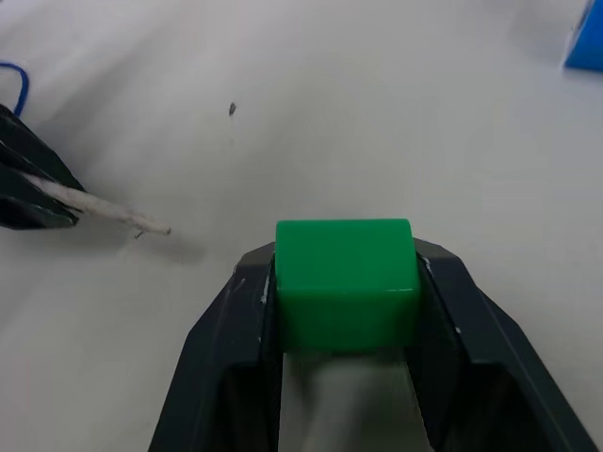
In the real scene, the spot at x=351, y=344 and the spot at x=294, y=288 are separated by 2.0 centimetres, point to point.
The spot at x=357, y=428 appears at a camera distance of 8.3 centimetres.
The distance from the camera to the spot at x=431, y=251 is 7.6 centimetres.
